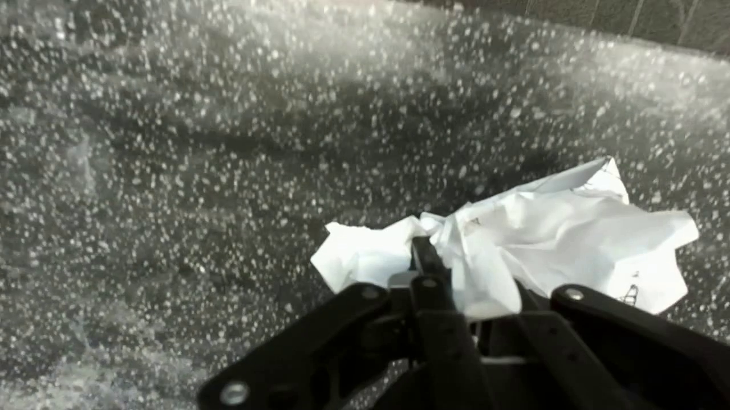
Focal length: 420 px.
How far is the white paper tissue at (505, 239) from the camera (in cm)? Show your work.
Physical size ≈ 13.7 cm
Endpoints: (321, 246), (697, 233)
Size in the image = √((697 - 321)² + (246 - 233)²) = 376 px
Depth = focal length × physical size / size in the image = 420 × 13.7 / 376 = 15.3 cm
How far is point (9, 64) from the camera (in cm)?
16.8
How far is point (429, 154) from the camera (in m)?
0.17
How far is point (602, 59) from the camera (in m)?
0.15
